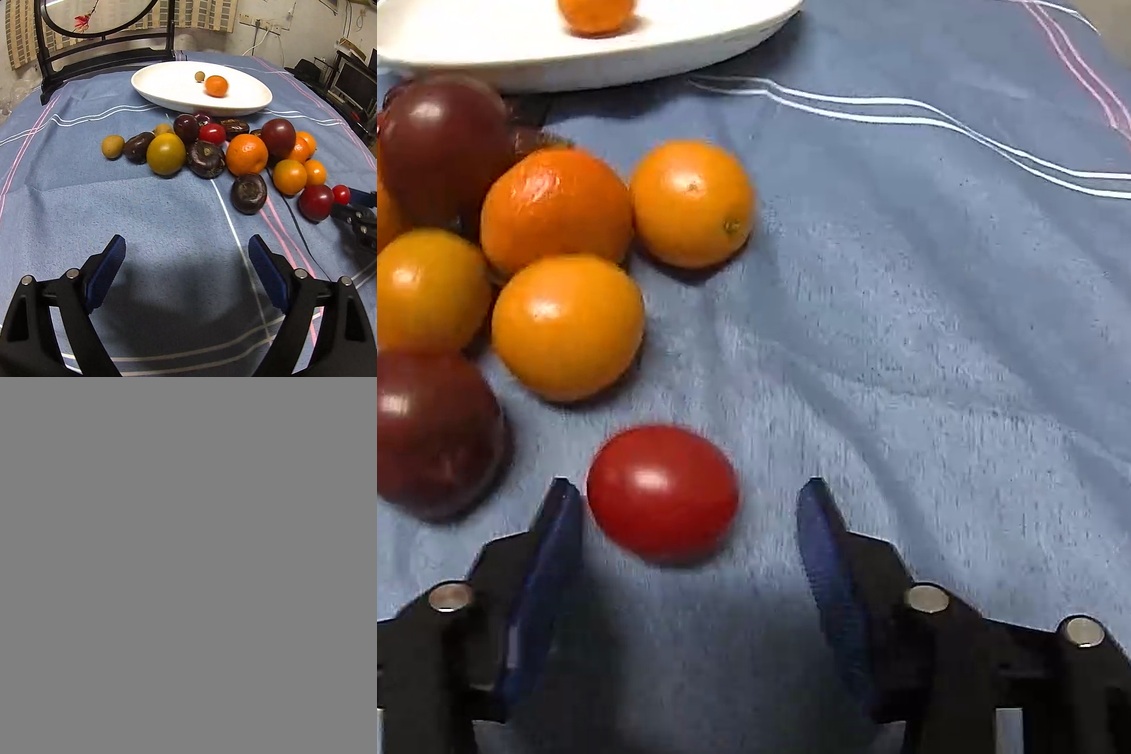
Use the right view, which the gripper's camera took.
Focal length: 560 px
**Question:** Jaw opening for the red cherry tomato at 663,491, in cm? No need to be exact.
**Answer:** 3 cm

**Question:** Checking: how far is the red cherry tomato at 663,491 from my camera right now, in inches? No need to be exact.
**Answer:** 4 in

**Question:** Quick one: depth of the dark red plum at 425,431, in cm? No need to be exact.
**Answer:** 10 cm

